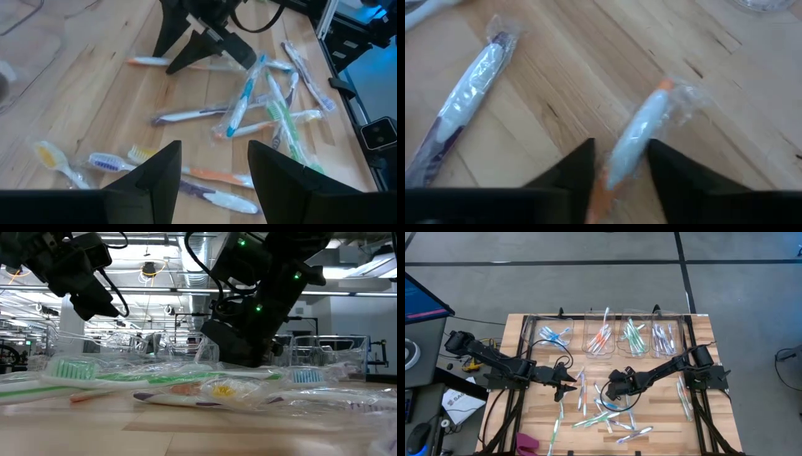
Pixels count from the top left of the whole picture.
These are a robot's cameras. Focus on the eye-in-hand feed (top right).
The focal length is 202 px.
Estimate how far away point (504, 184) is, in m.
0.082
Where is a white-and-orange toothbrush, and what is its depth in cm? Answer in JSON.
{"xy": [637, 140], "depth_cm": 8.7}
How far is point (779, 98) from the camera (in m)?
0.099
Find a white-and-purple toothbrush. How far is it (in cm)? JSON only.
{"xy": [461, 109], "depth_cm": 8.5}
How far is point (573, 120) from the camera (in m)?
0.088
